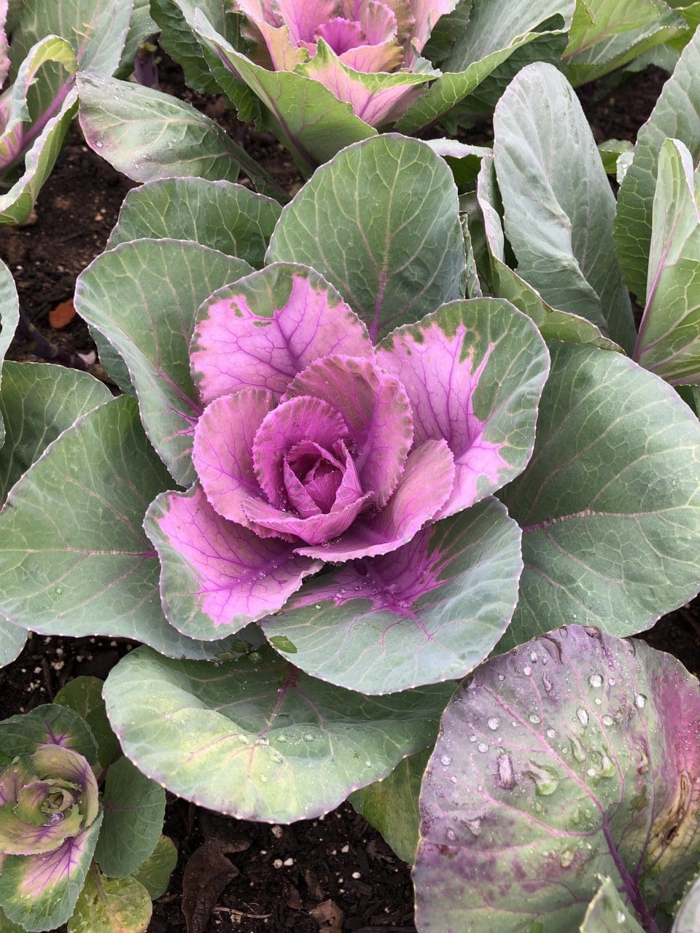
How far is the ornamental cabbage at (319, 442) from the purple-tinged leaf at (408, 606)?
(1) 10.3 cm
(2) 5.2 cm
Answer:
(1) 10.3 cm
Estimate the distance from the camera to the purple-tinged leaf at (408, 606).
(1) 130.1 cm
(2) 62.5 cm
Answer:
(2) 62.5 cm
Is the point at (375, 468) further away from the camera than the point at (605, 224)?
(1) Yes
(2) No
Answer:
(2) No
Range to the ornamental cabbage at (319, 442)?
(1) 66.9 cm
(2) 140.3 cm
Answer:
(1) 66.9 cm
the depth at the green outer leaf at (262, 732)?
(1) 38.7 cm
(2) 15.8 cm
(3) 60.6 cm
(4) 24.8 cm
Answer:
(3) 60.6 cm
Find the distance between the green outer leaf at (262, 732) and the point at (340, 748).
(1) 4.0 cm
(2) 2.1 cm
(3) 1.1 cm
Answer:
(1) 4.0 cm
